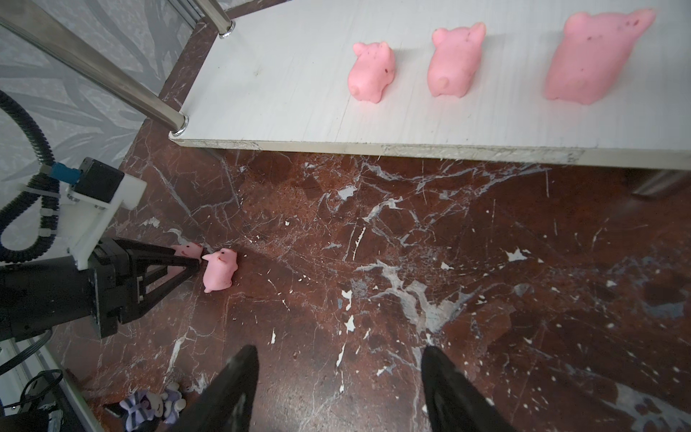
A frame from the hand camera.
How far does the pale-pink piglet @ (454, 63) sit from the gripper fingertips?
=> The fingertips are 173 mm from the pale-pink piglet @ (454, 63).
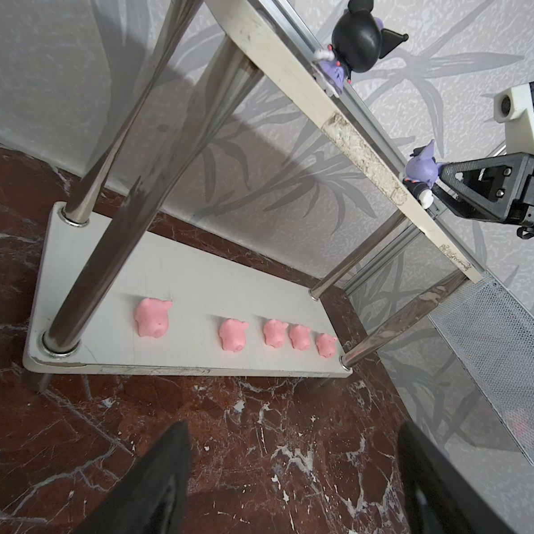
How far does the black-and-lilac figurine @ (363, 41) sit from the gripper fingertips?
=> The fingertips are 231 mm from the black-and-lilac figurine @ (363, 41).
